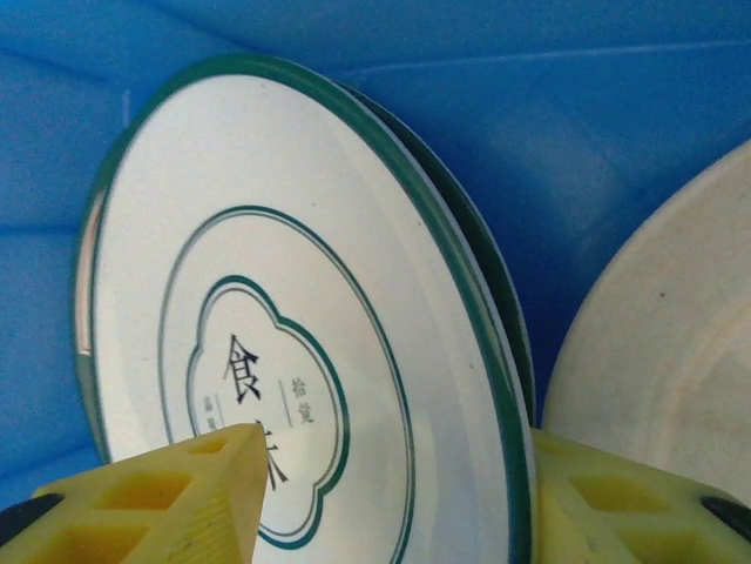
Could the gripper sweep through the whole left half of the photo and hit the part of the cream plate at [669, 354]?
No
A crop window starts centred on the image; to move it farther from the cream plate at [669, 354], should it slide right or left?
Left
